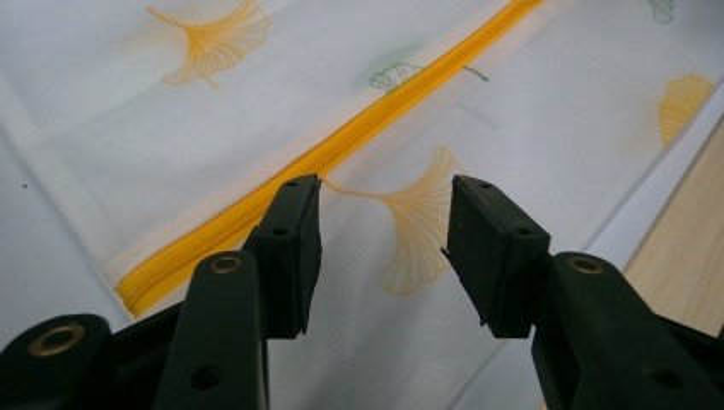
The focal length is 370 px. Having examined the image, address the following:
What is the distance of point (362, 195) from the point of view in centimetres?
13.4

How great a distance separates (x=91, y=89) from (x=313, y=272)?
129mm

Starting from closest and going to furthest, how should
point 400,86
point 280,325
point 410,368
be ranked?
1. point 280,325
2. point 410,368
3. point 400,86

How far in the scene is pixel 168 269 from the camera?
12.0 centimetres

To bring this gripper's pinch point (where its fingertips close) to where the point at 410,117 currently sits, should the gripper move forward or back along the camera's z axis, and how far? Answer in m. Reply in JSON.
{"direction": "forward", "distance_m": 0.036}

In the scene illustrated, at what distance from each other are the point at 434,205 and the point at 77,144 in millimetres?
134

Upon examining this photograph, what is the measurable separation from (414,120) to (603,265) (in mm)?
95

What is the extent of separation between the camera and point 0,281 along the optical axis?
0.380 ft

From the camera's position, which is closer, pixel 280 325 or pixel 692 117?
pixel 280 325

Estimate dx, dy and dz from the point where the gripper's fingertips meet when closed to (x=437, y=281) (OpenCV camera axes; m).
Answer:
(0.016, 0.018, 0.010)

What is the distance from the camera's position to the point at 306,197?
8.9 cm

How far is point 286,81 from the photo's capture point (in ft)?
0.502

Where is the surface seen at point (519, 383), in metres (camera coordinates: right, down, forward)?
(0.048, 0.055, 0.113)

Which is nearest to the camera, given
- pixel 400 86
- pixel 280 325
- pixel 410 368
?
pixel 280 325

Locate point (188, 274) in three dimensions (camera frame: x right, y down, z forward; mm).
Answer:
(-56, 22, 119)

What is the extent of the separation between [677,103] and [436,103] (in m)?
0.110

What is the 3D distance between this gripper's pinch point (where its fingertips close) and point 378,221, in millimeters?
17

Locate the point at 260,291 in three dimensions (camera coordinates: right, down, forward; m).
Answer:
(-0.019, 0.016, 0.067)

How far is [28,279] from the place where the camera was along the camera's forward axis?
0.116 m

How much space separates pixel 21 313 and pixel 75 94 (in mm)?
84

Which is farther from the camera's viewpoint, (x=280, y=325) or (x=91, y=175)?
(x=91, y=175)

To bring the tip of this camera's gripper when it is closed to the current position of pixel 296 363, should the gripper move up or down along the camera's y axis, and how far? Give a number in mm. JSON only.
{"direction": "down", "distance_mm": 40}

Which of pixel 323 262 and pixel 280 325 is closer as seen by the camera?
pixel 280 325

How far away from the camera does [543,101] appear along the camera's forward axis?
6.23 inches

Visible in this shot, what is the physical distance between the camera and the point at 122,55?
15.4 cm

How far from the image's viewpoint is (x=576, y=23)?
0.180m
